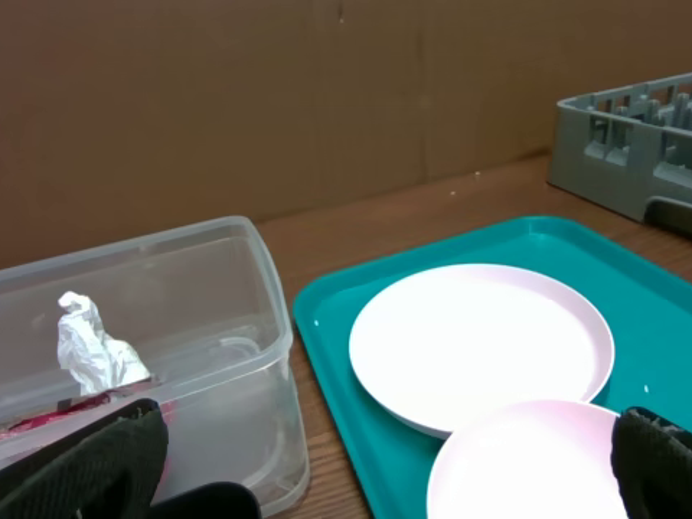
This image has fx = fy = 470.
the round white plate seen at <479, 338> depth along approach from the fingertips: 0.227 m
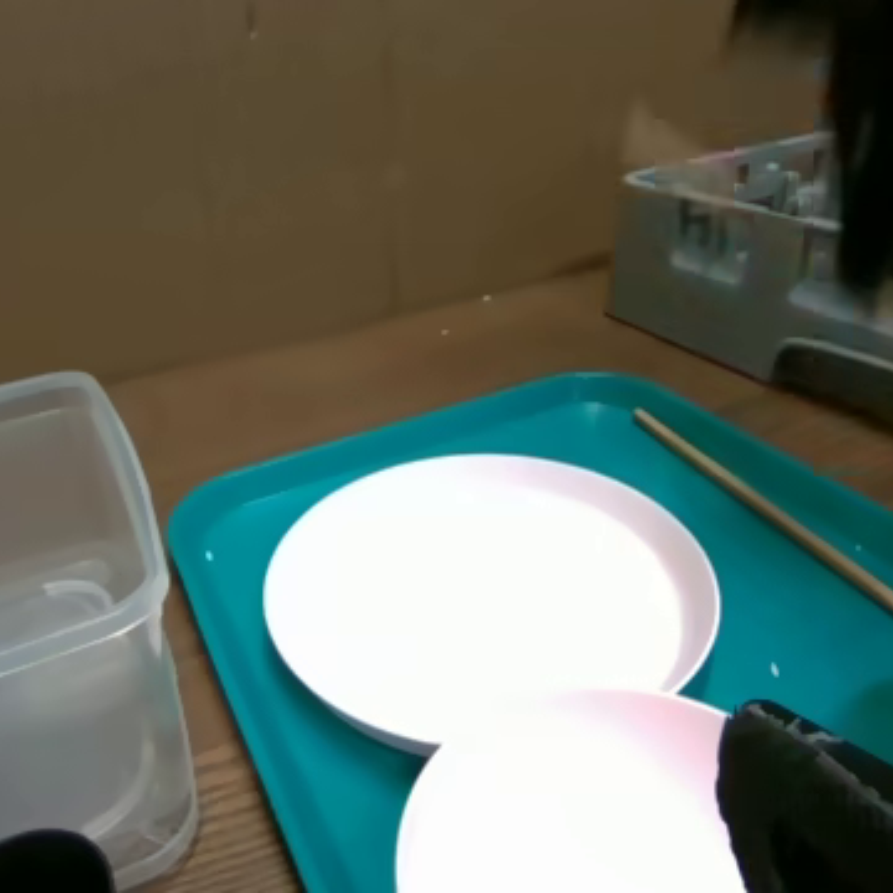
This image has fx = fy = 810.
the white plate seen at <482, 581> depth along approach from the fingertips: 0.228 m
